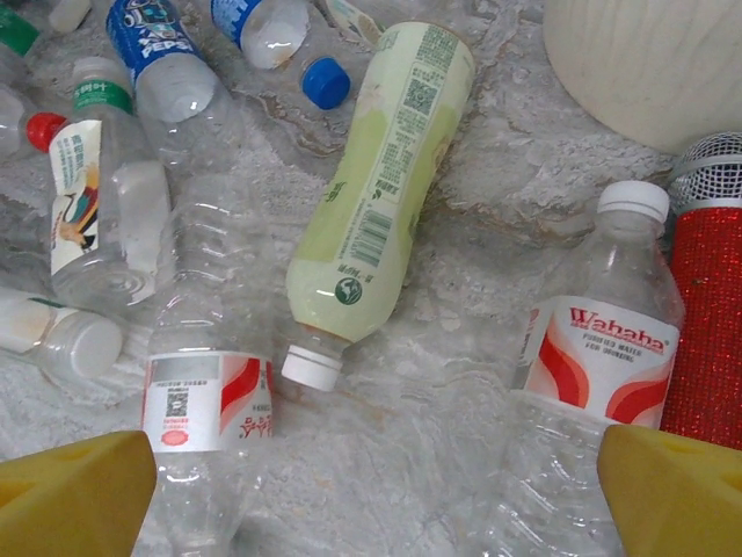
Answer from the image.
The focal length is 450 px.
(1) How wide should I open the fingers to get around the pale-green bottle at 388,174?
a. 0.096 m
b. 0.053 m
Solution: b
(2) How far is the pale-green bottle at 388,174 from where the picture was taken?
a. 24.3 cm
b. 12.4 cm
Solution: a
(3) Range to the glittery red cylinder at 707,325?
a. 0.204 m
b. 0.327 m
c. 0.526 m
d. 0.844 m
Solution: a
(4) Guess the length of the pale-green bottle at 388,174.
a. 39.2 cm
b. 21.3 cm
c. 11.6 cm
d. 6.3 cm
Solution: b
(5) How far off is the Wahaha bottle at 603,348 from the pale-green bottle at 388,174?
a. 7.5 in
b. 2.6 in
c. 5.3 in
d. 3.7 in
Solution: c
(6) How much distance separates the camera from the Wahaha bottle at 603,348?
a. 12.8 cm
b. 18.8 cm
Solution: b
